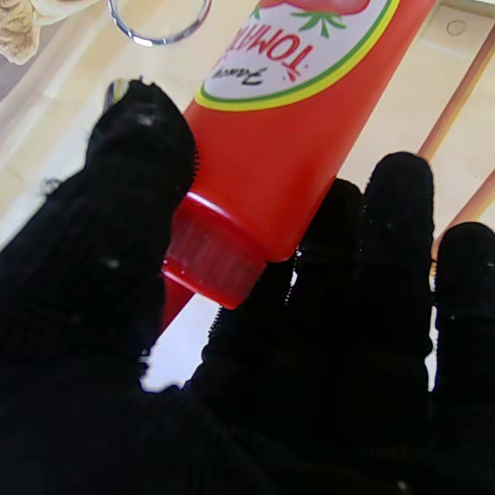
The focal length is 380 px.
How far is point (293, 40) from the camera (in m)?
0.114
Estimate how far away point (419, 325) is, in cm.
10.4
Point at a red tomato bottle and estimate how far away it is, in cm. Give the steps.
Location: (278, 111)
Opposite edges: (204, 84), (343, 162)
Span in the image = sqrt((343 - 204)^2 + (162 - 84)^2) = 159 px
Physical span ≈ 4.8 cm
Depth = focal length * physical span / span in the image = 380 * 4.8 / 159 = 11.5 cm
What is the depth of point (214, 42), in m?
0.350
